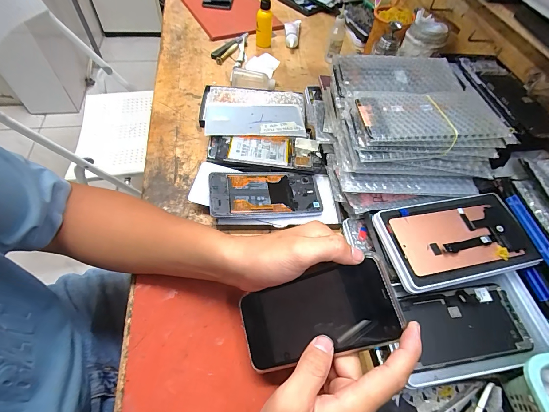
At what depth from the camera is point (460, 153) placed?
0.344 meters

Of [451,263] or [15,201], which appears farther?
[451,263]

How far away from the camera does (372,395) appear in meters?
0.207

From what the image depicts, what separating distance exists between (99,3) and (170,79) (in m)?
1.401

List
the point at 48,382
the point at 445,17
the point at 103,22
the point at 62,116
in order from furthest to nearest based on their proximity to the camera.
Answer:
the point at 103,22
the point at 62,116
the point at 445,17
the point at 48,382

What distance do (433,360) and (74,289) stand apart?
0.530 metres

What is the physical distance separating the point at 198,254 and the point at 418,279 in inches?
9.16

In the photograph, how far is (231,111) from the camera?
491mm

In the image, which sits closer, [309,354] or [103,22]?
[309,354]

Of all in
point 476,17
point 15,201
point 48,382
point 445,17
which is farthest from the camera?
point 445,17

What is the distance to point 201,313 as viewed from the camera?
1.070 feet

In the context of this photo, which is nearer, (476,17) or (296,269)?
(296,269)

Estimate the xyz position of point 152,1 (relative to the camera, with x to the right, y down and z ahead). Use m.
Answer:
(-0.704, -1.182, 1.647)

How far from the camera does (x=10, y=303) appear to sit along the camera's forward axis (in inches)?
12.14

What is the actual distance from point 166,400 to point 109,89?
950mm

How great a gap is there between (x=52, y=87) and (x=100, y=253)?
1.348m

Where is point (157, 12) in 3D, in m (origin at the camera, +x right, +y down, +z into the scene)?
(-0.699, -1.159, 1.704)

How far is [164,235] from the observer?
0.984 ft

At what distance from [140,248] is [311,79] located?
1.620 feet

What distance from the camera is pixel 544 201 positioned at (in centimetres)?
33.4

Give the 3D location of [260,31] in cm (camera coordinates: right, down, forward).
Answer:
(-3.1, -39.3, 64.2)

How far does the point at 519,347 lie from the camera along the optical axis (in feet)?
1.002

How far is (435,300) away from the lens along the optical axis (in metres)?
0.329
